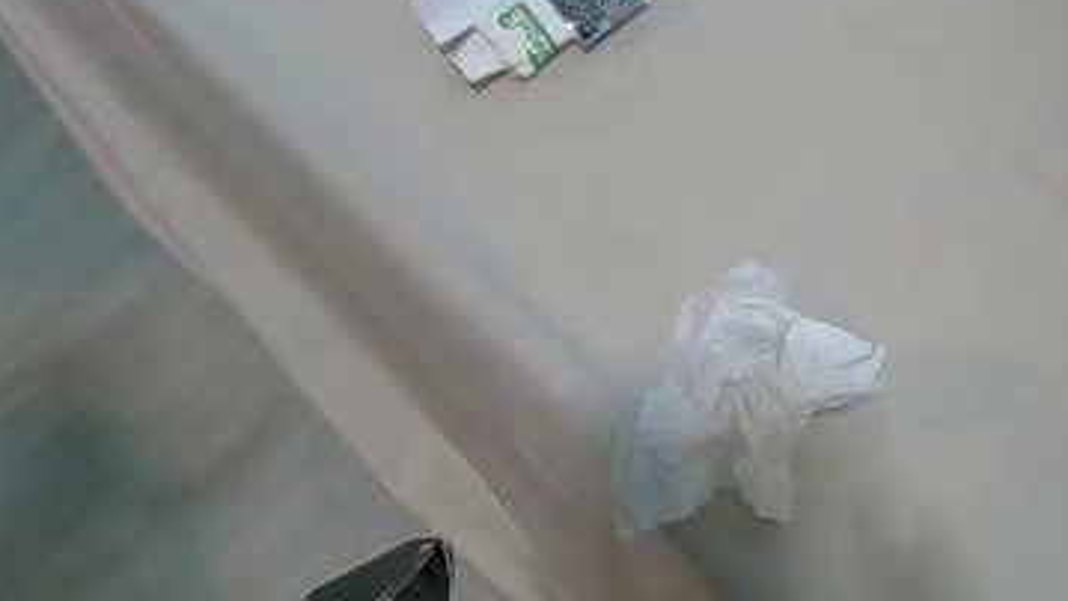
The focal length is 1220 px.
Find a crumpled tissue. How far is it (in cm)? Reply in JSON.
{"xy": [748, 403], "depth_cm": 30.3}
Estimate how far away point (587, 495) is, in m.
0.342
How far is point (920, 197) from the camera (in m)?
0.339
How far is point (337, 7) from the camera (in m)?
0.381
